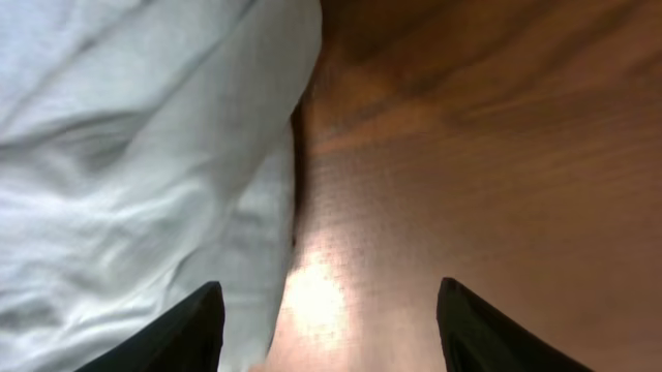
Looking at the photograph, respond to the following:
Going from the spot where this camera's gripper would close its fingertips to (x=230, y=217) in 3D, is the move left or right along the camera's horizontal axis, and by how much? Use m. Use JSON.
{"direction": "left", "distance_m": 0.050}

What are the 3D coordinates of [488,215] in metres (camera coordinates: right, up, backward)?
(0.075, -0.014, -0.156)

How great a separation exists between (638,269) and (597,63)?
9.7 cm

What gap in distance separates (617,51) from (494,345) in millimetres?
138

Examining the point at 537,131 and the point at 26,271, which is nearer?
the point at 537,131

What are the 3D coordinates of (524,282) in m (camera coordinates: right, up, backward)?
(0.096, -0.048, -0.162)

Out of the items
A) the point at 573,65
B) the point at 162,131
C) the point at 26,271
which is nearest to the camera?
the point at 573,65

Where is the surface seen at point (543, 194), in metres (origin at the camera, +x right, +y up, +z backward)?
(0.097, -0.005, -0.151)

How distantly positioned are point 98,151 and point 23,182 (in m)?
0.049

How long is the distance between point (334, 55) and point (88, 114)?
127 millimetres

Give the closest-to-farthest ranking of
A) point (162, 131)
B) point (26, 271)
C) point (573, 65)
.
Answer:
point (573, 65) → point (162, 131) → point (26, 271)

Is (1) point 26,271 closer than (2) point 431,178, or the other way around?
(2) point 431,178

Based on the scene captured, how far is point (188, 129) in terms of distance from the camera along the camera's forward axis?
6.28 inches

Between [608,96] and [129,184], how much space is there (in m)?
0.225

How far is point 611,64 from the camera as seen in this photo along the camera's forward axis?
135 mm

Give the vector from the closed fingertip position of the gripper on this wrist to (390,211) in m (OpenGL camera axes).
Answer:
(0.030, 0.022, -0.065)

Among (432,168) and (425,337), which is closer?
(432,168)

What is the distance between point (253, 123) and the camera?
0.155m

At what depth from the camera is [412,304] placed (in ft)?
0.562

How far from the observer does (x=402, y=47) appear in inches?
5.58

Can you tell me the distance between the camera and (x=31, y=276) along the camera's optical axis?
195 mm

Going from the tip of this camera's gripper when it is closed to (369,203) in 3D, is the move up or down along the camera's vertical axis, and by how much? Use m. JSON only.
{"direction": "up", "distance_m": 0.026}

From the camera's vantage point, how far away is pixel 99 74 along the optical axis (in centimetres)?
16.1

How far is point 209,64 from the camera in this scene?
0.152m

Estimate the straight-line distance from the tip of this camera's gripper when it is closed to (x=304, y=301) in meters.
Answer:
0.088

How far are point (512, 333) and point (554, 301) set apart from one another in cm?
12.8

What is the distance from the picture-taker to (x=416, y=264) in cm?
16.6
